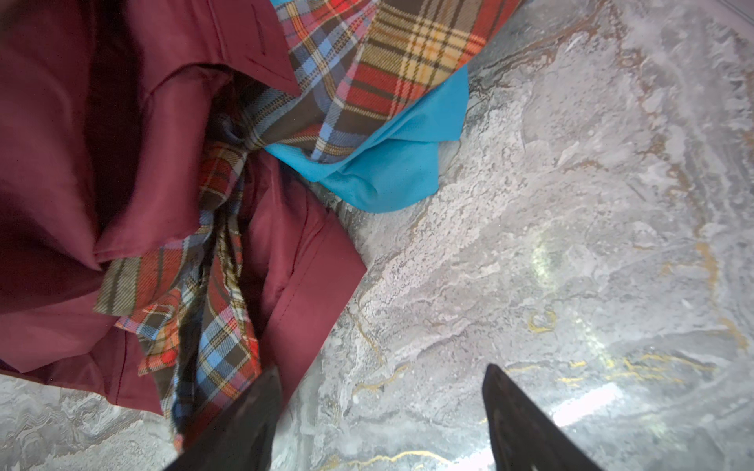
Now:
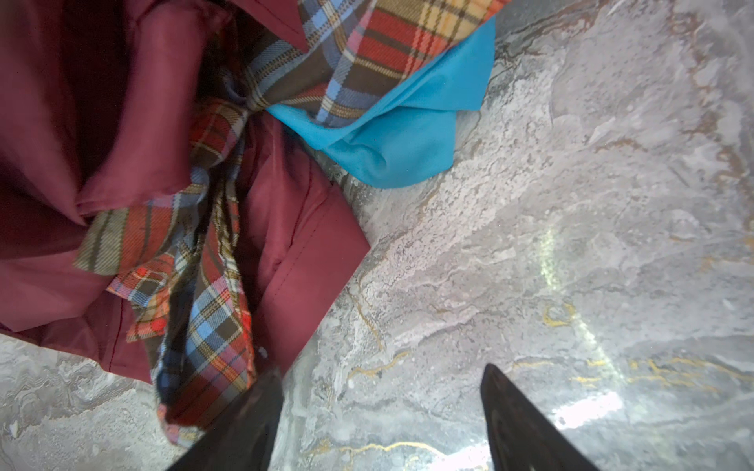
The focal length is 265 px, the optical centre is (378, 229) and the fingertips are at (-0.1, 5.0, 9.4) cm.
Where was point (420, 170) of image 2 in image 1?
[409, 195]
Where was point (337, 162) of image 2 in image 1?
[331, 190]
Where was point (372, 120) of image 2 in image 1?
[363, 153]
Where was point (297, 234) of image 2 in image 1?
[297, 262]
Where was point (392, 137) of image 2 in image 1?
[381, 168]
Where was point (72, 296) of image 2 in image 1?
[82, 335]
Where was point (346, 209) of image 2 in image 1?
[342, 234]
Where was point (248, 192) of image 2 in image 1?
[248, 223]
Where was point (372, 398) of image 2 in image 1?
[376, 412]
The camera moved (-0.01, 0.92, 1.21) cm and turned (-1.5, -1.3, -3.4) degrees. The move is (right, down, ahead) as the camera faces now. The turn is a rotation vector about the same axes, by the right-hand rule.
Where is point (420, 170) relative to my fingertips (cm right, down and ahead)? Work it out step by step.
Match in image 1: (409, 195)
Lens distortion: small
Corrected for the turn = (409, 195) rotated by (1.5, 1.3, 3.4) degrees = (417, 190)
Shift in y = 190 − 170 = 20 px
Pixels from centre = 190 − 229 = -39 px
Depth = (focal length × move down − pixels from centre × move ahead) ÷ shift = (265 × 0.92 − (-39) × 1.21) ÷ 20 = (243.8 − (-47.19)) ÷ 20 = 290.99 ÷ 20 = 14.5 cm
Right of the camera ≈ 2.3 cm
Down from the camera ≈ -3.1 cm
From the fingertips = (right, down, depth) − fingertips = (2.3, -3.1, 14.5) − (-0.1, 5.0, 9.4) = (2.4, -8.1, 5.1) cm
Between the fingers? no
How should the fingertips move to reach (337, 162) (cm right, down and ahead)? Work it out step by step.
Match in image 1: (331, 190)
Lens distortion: small, but non-square pixels can throw off triangulation
Depth by eye ≈ 17.3 cm
Right of the camera ≈ -2.7 cm
Down from the camera ≈ -4.1 cm
From the fingertips = (right, down, depth) − fingertips = (-2.7, -4.1, 17.3) − (-0.1, 5.0, 9.4) = (-2.6, -9.1, 7.9) cm
Between the fingers? no
